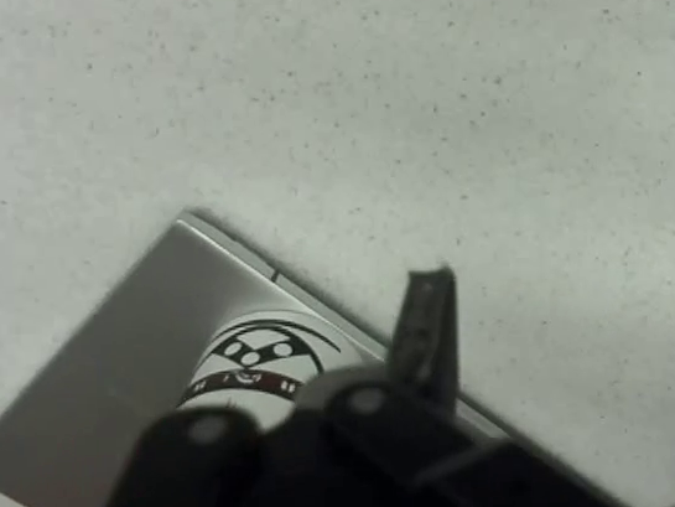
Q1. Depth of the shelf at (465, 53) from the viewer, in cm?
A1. 37.3 centimetres.

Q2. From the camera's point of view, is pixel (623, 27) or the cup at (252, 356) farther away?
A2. The cup at (252, 356).

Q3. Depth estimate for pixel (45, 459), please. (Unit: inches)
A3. 21.2 inches.

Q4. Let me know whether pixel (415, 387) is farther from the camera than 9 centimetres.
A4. Yes.

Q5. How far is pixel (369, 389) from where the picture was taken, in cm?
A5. 11.9 centimetres.

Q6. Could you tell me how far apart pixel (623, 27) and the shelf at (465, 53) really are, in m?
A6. 0.067 metres.

